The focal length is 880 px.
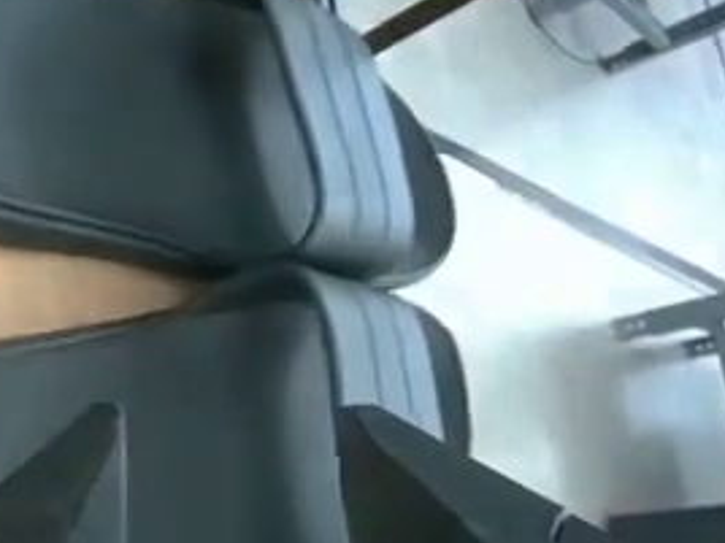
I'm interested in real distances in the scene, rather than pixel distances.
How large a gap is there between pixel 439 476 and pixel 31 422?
0.490ft

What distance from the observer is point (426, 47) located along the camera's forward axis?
2562mm

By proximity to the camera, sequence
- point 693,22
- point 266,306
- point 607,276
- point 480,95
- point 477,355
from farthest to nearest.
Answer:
point 693,22 → point 607,276 → point 480,95 → point 477,355 → point 266,306

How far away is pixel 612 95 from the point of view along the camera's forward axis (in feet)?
11.970

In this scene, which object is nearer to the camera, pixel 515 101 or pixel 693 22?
pixel 515 101

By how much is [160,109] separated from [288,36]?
0.156 feet

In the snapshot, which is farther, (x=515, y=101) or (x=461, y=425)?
(x=515, y=101)

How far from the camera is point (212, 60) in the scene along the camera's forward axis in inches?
11.94

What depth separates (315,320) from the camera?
27.0 centimetres

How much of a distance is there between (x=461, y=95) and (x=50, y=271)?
8.102 ft

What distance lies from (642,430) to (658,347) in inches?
16.56

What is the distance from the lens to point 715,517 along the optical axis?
2.462 m

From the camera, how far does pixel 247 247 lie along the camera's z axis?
0.922 ft

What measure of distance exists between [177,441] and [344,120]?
12.3 centimetres

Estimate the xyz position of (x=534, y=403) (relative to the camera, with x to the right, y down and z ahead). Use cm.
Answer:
(43.7, 35.1, 247.6)

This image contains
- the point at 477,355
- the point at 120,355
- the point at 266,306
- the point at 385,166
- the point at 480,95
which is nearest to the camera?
the point at 120,355

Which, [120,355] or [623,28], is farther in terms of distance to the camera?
[623,28]

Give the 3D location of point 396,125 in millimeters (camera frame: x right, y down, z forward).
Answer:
(11, -54, 339)

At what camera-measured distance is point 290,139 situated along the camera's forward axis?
28.4 centimetres

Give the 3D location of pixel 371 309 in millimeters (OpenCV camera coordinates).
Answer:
(2, 12, 289)

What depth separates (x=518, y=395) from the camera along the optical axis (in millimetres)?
2425

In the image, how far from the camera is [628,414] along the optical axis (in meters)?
2.930

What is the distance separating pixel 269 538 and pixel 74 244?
0.335ft
